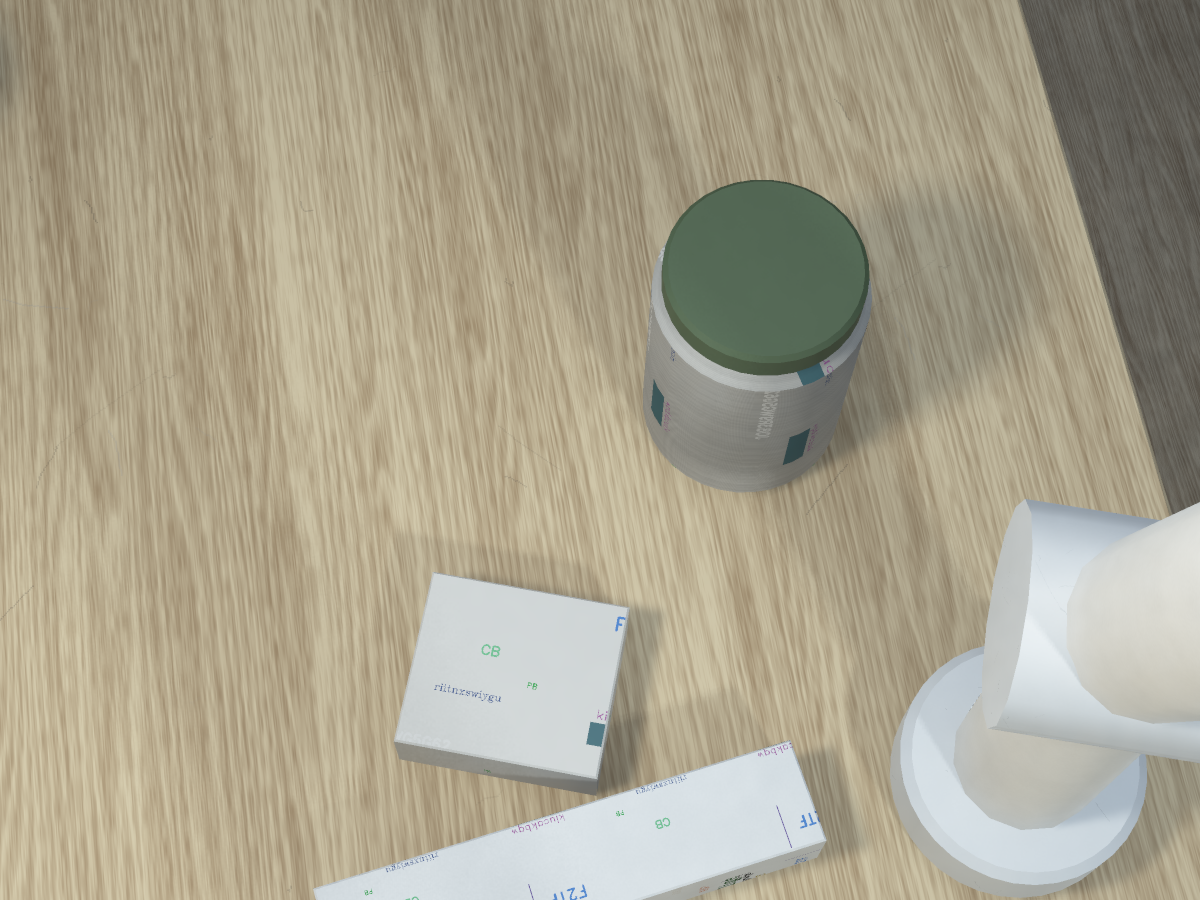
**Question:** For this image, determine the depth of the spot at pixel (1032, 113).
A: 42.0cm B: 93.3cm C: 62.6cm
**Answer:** B

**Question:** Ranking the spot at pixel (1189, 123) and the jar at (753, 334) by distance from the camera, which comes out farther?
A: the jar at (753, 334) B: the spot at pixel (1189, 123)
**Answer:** B

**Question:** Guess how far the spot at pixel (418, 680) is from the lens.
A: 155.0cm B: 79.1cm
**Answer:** B

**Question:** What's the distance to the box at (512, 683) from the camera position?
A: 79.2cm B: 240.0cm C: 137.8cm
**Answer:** A

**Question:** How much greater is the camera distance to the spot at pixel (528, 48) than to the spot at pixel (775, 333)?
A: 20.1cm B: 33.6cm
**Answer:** A

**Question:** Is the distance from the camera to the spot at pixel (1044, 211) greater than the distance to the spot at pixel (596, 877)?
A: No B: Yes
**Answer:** B

